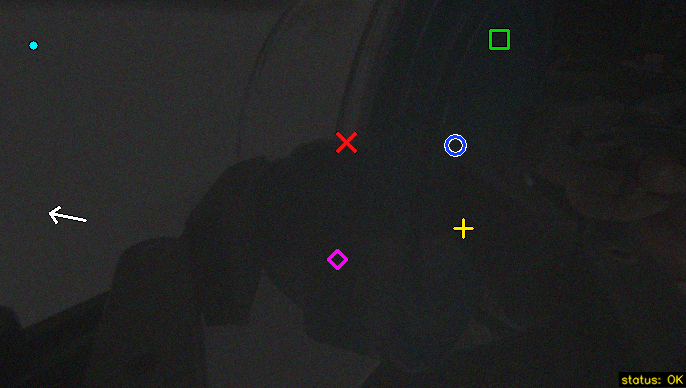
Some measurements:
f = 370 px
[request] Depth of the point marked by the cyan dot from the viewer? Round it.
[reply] 6 inches
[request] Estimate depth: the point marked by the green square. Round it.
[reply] 5 inches
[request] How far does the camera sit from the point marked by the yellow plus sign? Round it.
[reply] 4 inches
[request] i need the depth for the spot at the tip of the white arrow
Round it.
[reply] 6 inches
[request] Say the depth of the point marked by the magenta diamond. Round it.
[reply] 4 inches
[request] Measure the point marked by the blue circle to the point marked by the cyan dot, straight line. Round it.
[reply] 7 inches
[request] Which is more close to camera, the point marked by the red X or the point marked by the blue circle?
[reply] the point marked by the red X
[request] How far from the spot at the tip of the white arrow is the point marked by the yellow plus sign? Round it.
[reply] 6 inches
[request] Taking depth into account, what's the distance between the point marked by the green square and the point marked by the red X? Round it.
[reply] 3 inches
